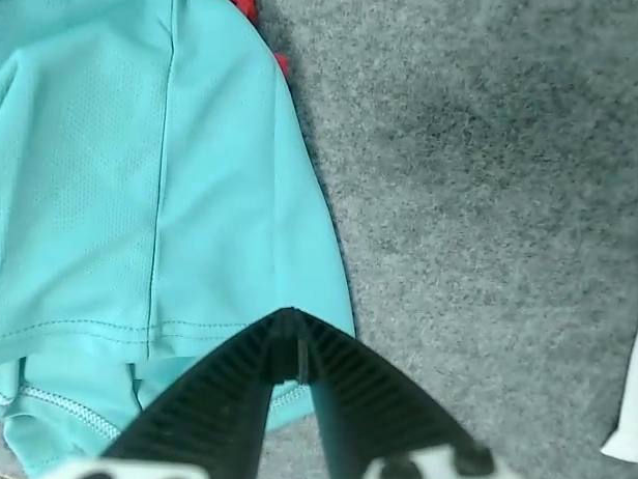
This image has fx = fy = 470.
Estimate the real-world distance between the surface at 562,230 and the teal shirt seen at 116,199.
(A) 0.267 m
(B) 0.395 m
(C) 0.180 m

C

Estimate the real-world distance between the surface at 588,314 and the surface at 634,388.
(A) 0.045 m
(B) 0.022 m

A

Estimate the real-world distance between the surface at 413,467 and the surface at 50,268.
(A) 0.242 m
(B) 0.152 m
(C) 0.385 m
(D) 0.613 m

B

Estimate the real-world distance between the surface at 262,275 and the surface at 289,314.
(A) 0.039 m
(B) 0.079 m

B

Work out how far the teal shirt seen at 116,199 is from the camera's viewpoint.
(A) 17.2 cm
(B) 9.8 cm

A

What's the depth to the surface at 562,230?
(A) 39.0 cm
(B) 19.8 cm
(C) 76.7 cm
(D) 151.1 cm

B

